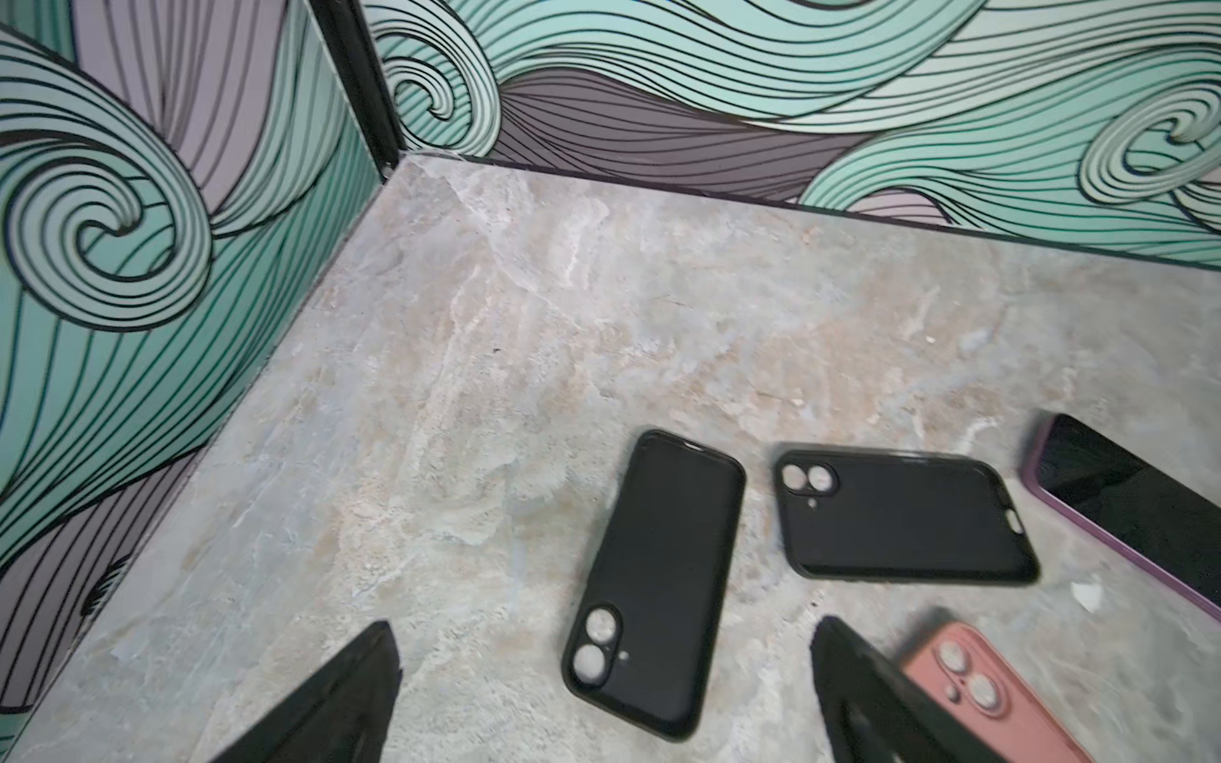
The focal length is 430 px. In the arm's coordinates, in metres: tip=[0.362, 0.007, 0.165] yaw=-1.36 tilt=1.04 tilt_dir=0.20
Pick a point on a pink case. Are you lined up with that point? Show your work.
Pink case: at (1049, 499)
Spot straight below the gripper: (590, 671)
Gap right in the picture ≈ 0.300 m
Gap up in the picture ≈ 0.087 m
Picture right, in the arm's axes = (cos(yaw), sin(yaw)) = (cos(-1.36), sin(-1.36)) = (0.209, -0.978)
Picture up, in the arm's axes = (-sin(yaw), cos(yaw)) = (0.978, 0.209)
Move = gap right · picture right + gap up · picture up = 0.300 · (0.209, -0.978) + 0.087 · (0.978, 0.209) = (0.148, -0.275) m
Target = tip + move = (0.362, 0.007) + (0.148, -0.275) = (0.510, -0.268) m
Length of the move = √(0.148² + (-0.275)²) = 0.312 m
Lined up (within 0.02 m)? 0.312 ≥ 0.02, so no
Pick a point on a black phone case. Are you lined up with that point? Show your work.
Black phone case: at (913, 515)
Spot straight below the gripper: (590, 671)
Gap right in the picture ≈ 0.207 m
Gap up in the picture ≈ 0.078 m
Picture right, in the arm's axes = (cos(yaw), sin(yaw)) = (cos(-1.36), sin(-1.36)) = (0.209, -0.978)
Picture up, in the arm's axes = (-sin(yaw), cos(yaw)) = (0.978, 0.209)
Move = gap right · picture right + gap up · picture up = 0.207 · (0.209, -0.978) + 0.078 · (0.978, 0.209) = (0.120, -0.186) m
Target = tip + move = (0.362, 0.007) + (0.120, -0.186) = (0.482, -0.179) m
Length of the move = √(0.120² + (-0.186)²) = 0.221 m
Lined up (within 0.02 m)? 0.221 ≥ 0.02, so no
